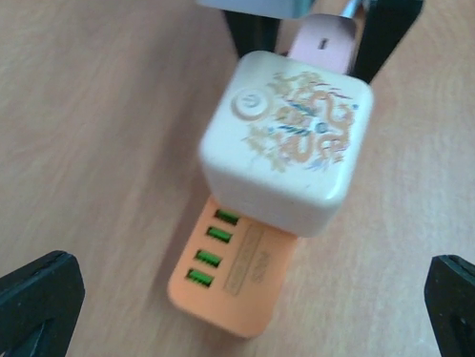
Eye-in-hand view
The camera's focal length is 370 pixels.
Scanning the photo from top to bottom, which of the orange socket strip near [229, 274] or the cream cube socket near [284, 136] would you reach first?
the cream cube socket

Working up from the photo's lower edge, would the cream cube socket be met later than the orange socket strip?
yes

